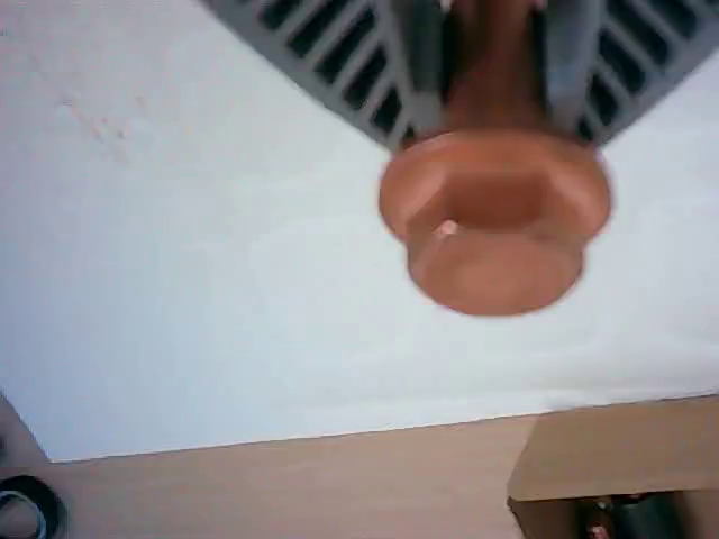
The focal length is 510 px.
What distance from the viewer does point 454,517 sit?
261 millimetres

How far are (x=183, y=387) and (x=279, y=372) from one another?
4.6 centimetres

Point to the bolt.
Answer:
(494, 219)

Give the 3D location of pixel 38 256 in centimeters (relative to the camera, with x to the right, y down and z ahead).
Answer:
(-14.4, -0.3, 23.9)

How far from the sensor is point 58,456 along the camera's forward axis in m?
0.219

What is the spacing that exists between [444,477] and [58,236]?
8.72 inches

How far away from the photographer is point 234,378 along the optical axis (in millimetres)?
251

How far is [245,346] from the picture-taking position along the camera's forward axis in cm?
25.2

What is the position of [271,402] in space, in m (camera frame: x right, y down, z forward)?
(-0.038, 0.069, 0.254)

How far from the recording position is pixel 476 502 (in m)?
0.262

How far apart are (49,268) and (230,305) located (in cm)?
8.4

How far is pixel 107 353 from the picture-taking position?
0.786 ft

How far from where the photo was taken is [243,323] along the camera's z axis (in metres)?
0.250

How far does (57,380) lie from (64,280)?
0.149 feet

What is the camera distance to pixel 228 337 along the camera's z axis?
251 millimetres
